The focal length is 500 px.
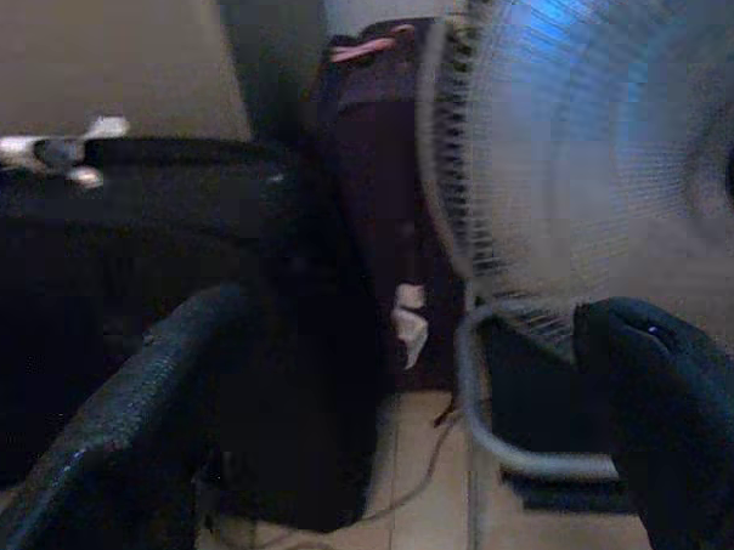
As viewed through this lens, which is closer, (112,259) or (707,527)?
(707,527)

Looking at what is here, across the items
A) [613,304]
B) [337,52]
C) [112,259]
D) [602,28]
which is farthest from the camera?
[337,52]

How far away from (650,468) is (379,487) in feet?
2.869

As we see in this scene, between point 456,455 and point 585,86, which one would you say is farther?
point 456,455

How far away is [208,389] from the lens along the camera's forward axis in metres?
0.077

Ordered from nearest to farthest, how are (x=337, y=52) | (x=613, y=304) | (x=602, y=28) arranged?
(x=613, y=304) < (x=602, y=28) < (x=337, y=52)

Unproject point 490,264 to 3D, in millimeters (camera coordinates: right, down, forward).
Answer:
(99, -9, 395)

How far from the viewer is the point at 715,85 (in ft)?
0.907

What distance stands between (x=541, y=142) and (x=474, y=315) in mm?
305

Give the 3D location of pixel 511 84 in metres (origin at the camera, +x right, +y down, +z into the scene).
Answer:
(0.092, -0.121, 0.312)

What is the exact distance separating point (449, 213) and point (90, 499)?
0.347 meters

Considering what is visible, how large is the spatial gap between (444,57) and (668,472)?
30.2cm

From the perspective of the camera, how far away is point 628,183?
319 mm

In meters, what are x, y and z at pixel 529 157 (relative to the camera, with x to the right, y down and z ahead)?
(0.110, -0.080, 0.332)

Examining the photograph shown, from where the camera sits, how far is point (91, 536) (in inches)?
2.30

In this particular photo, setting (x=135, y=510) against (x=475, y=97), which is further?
(x=475, y=97)

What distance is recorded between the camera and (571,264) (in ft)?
1.197

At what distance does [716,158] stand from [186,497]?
34.0 centimetres

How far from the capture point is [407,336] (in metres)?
0.842

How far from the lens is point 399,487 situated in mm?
873

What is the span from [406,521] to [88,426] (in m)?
0.873

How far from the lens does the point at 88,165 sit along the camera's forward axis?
60.4 centimetres

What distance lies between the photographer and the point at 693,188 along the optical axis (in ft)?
1.004
